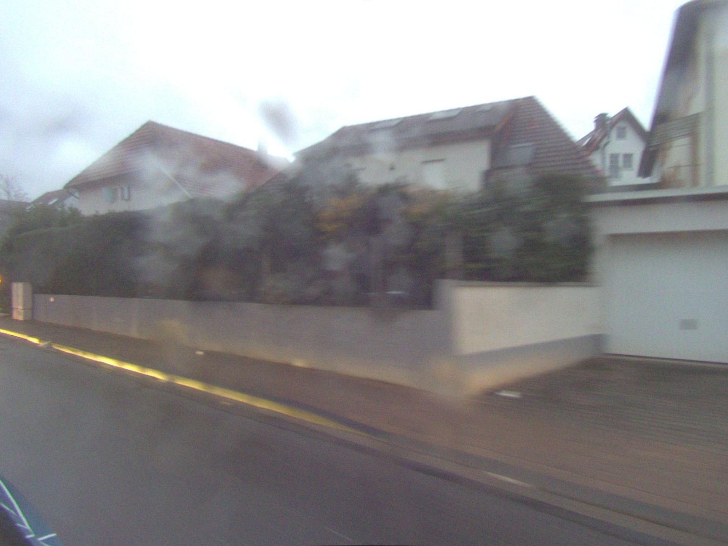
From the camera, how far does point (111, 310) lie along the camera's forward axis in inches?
485

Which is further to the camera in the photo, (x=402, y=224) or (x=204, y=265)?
(x=204, y=265)

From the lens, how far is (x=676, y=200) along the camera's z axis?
23.7 feet

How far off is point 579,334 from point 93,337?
38.1 ft

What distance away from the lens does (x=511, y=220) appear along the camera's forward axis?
6.03 m

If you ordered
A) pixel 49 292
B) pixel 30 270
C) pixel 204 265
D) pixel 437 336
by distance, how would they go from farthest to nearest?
pixel 30 270
pixel 49 292
pixel 204 265
pixel 437 336

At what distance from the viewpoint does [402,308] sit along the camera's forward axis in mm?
6045

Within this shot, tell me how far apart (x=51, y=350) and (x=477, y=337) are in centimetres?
962

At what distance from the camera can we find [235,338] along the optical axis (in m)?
8.41

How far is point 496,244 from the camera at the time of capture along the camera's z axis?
231 inches

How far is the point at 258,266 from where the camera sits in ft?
27.3

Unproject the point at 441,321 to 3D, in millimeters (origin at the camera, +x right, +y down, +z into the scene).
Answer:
(948, 572, 5511)

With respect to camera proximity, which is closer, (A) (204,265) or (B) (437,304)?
(B) (437,304)

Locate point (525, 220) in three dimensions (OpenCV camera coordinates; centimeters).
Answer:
(218, -68, 609)

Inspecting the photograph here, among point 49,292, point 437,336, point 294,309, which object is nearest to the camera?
point 437,336

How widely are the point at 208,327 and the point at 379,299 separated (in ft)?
12.2

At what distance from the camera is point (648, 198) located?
7419 mm

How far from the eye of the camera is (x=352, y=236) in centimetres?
707

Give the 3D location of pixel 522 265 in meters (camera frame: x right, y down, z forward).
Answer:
(2.15, -0.11, 6.13)

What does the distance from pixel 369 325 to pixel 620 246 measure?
4.85 metres

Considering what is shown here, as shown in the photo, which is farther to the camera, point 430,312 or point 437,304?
point 437,304

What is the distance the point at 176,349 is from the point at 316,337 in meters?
4.18

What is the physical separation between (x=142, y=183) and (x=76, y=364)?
59.1 ft
